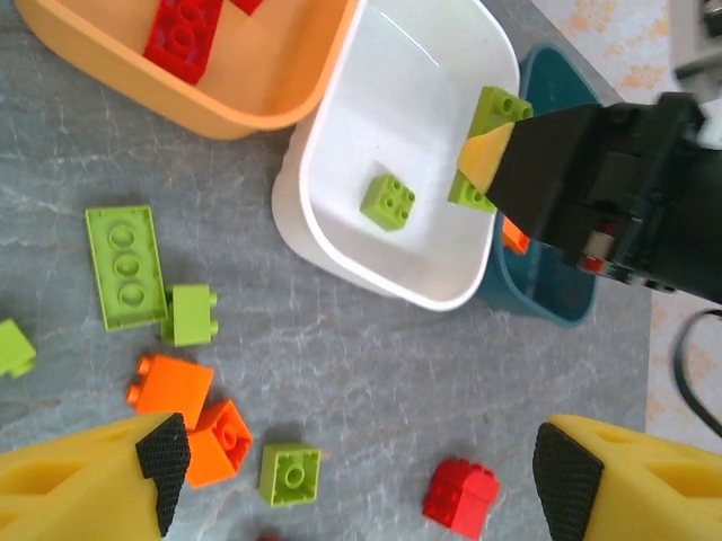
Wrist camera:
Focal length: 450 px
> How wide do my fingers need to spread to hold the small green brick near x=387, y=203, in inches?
1.4 in
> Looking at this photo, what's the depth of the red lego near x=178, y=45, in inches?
9.6 in
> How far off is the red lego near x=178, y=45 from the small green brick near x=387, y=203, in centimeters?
16.9 cm
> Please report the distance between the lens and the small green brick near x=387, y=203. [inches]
13.1 in
